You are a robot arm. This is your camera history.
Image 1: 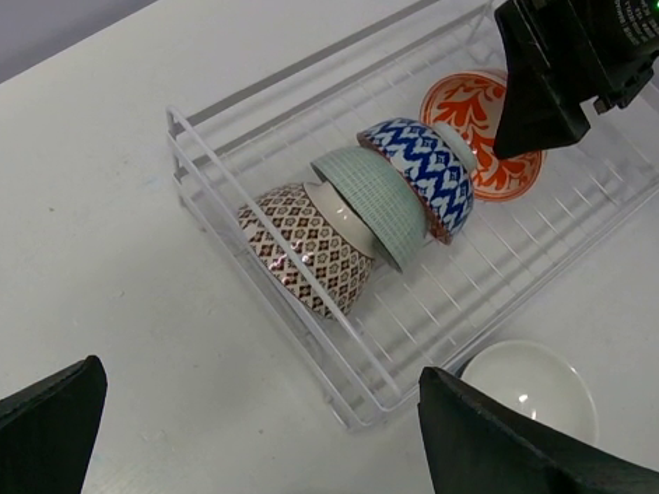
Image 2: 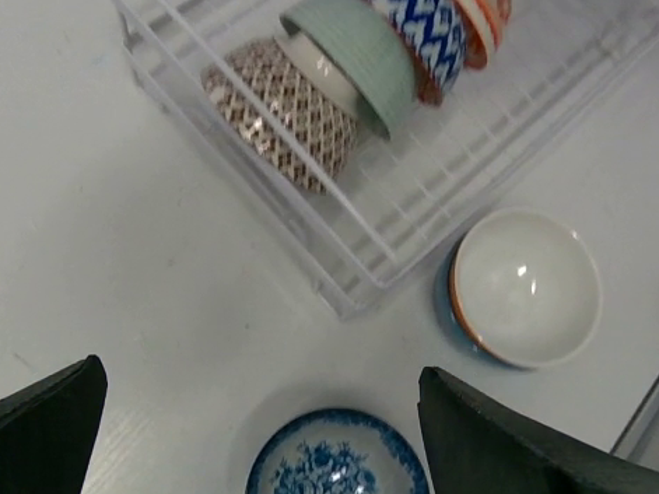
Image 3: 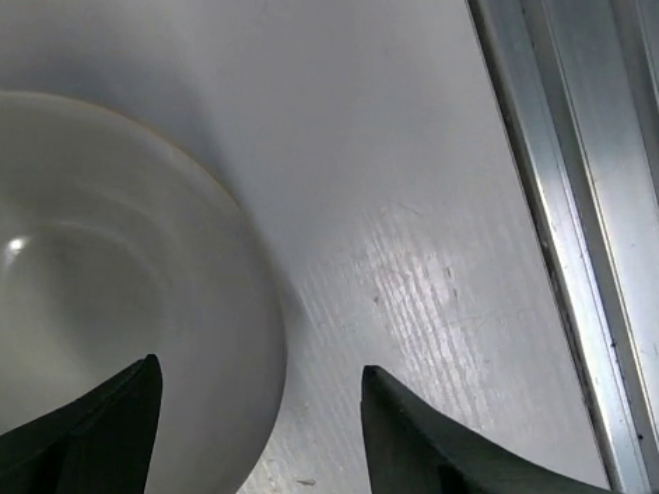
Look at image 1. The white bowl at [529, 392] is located 38 centimetres from the end effector's fingertips.
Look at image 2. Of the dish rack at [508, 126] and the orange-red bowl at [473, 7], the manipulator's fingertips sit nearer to the orange-red bowl.
